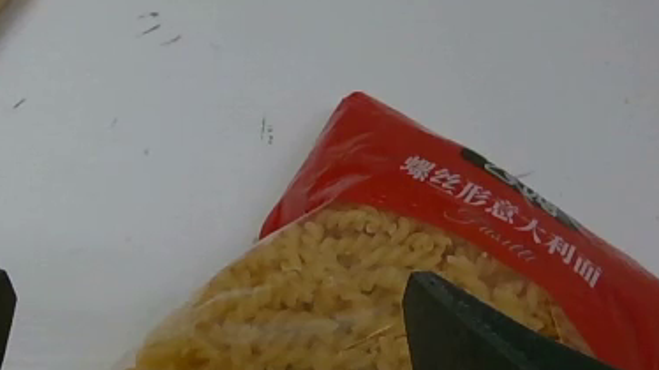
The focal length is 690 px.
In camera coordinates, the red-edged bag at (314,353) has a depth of 21 cm.
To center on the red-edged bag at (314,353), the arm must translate right.
